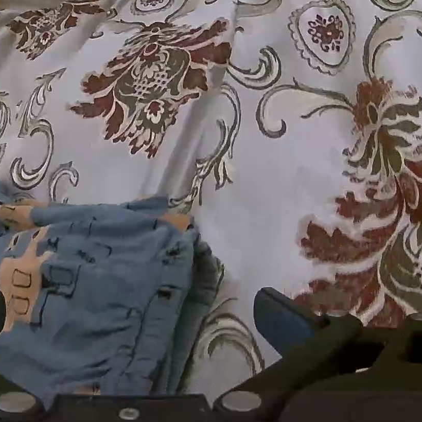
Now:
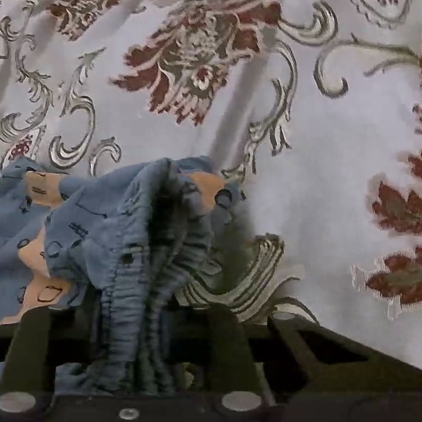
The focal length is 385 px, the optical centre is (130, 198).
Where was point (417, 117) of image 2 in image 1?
[346, 159]
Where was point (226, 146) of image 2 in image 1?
[174, 177]
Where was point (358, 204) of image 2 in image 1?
[289, 238]
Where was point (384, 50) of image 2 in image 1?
[322, 95]
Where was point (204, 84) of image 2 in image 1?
[156, 118]
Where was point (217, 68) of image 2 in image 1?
[168, 104]
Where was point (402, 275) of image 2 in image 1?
[323, 295]
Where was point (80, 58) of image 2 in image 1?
[38, 79]
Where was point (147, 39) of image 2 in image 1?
[104, 66]
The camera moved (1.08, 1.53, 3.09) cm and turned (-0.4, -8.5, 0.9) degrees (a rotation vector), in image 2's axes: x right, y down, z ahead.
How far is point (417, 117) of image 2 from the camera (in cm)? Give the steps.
In image 1: (346, 159)
Lens distortion: too large to triangulate
Depth ≈ 15.9 cm
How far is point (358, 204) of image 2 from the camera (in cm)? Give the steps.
In image 1: (289, 238)
Lens distortion: too large to triangulate
Depth ≈ 15.7 cm
